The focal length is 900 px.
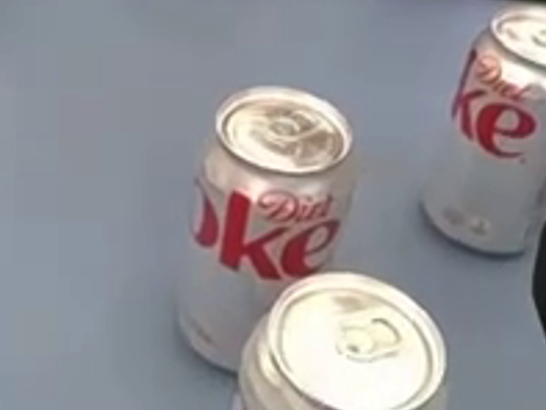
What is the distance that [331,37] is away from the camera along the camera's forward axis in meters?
0.660

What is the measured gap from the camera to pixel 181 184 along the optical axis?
0.516 metres

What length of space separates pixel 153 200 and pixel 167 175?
0.93 inches

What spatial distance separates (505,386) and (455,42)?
30.9 cm

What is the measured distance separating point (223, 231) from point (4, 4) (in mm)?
353

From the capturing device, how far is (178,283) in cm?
46.0

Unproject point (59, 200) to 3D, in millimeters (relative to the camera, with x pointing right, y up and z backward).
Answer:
(-119, 2, -490)

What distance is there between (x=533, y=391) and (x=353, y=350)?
0.190m

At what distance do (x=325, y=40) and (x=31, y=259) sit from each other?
0.298 metres

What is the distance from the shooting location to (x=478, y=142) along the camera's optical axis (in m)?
0.464

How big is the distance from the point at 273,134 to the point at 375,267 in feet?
0.501

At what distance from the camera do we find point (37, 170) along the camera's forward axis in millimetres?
505

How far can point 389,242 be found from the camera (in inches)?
20.01

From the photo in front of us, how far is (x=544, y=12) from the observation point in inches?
18.27

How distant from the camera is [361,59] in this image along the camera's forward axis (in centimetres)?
64.3

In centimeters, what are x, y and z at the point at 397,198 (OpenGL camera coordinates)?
(7.0, 0.5, -53.5)

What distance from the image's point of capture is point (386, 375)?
28.2 centimetres

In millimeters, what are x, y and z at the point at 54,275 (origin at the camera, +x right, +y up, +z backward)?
(-111, -35, -449)
